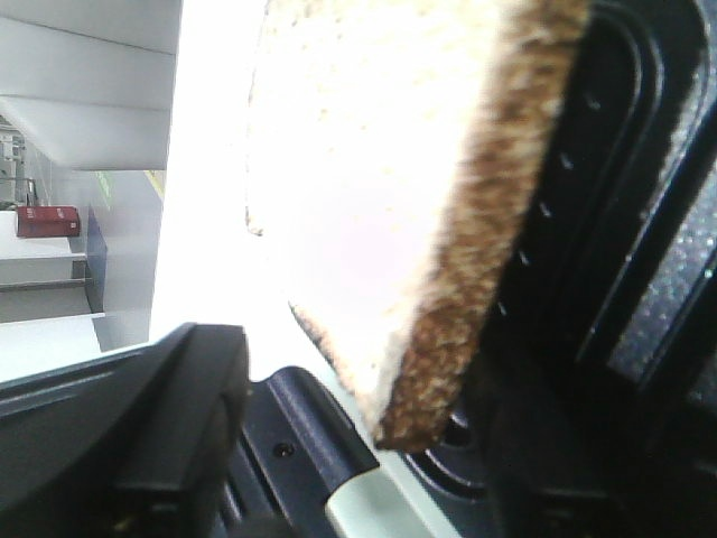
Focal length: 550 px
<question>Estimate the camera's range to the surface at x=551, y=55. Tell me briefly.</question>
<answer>Roughly 8.2 cm from the viewpoint.</answer>
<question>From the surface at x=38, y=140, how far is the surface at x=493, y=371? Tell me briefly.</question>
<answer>Around 115.0 cm.</answer>
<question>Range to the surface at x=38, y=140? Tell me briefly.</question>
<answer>Approximately 104.0 cm.</answer>
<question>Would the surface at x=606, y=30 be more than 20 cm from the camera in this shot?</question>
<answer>Nope.</answer>
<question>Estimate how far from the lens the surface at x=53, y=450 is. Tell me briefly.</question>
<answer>Roughly 6.9 cm from the viewpoint.</answer>
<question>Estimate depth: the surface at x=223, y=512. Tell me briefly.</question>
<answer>Close to 16.0 cm.</answer>
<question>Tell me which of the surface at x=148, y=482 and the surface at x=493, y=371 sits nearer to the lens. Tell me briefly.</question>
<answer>The surface at x=148, y=482, by the look of it.</answer>
